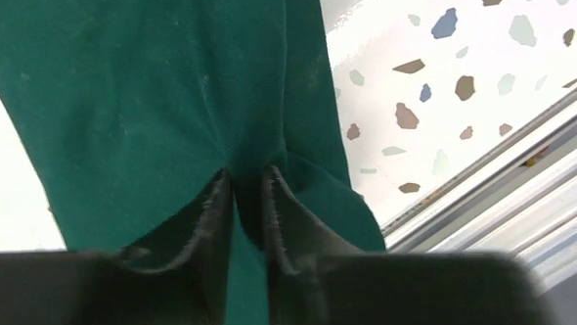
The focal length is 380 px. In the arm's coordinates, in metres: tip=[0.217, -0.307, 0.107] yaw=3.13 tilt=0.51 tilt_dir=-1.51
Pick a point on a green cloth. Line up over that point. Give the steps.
Green cloth: at (148, 69)
Where the gripper would land: (260, 98)
Error right in the picture ≈ -0.051 m
Error up in the picture ≈ 0.028 m
Picture right, in the arm's axes = (cos(yaw), sin(yaw)) = (cos(3.13), sin(3.13)) = (-1.000, 0.012)
Picture up, in the arm's axes = (-sin(yaw), cos(yaw)) = (-0.012, -1.000)
Move = error right * picture right + error up * picture up = -0.051 * (-1.000, 0.012) + 0.028 * (-0.012, -1.000) = (0.051, -0.029) m
Target = tip + move = (0.217, -0.307) + (0.051, -0.029) = (0.268, -0.336) m
Distance to move = sqrt(0.051^2 + (-0.029)^2) = 0.059 m
Lined up already (within 0.02 m)? 0.059 >= 0.02, so no
